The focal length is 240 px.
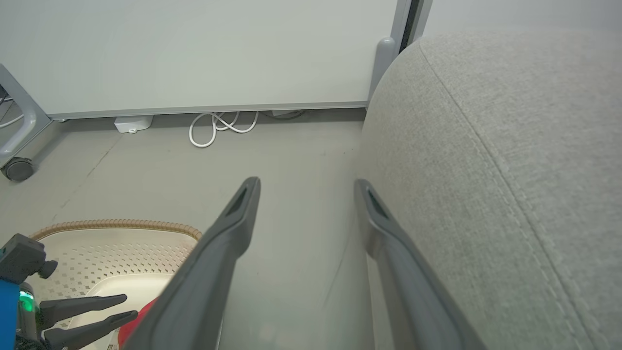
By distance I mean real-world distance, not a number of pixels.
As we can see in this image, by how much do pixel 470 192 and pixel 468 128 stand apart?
52mm

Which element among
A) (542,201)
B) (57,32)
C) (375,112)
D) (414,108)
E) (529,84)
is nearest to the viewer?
(542,201)

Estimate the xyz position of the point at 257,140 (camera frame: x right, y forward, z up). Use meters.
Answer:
(-0.145, 0.670, 0.091)

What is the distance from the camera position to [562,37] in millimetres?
223

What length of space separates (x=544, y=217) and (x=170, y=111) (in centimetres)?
76.4

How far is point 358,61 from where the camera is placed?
57.0cm

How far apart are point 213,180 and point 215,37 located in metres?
0.32

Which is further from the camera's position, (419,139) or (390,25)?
(390,25)

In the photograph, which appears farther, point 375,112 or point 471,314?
point 375,112

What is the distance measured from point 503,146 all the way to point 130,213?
0.64 meters

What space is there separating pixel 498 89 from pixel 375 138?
14.5 cm

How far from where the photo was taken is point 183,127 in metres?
0.72

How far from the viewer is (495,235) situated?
4.84 inches

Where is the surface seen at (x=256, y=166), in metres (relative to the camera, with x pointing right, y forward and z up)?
(-0.134, 0.603, 0.014)

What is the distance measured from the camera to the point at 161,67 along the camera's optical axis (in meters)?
0.56

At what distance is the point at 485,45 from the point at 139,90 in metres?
0.73

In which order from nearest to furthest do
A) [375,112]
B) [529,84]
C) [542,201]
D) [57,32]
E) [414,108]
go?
1. [542,201]
2. [529,84]
3. [414,108]
4. [375,112]
5. [57,32]

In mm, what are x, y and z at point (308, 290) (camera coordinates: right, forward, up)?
(-2, 407, -205)

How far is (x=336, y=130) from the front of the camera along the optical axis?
0.70 meters

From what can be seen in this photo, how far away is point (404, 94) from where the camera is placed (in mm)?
249

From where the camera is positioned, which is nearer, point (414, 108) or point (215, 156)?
point (414, 108)

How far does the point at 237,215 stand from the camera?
0.272 feet

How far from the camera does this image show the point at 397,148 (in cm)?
23.3
